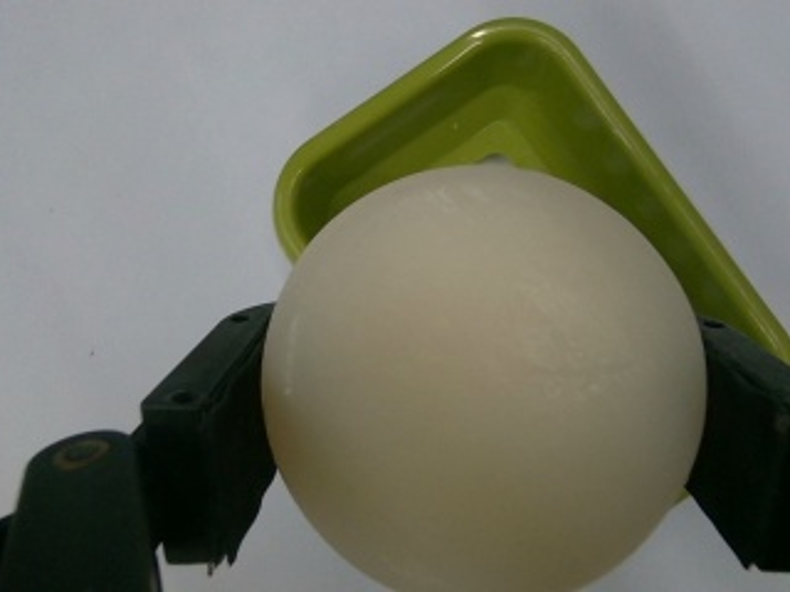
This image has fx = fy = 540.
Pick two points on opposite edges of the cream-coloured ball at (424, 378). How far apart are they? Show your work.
Actual span: about 6.4 cm
Edge pixels: (262, 378), (704, 378)
Apparent span = 704 - 262 = 442 px
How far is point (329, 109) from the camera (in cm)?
17.7
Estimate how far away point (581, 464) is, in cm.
7.0
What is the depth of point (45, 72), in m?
0.186
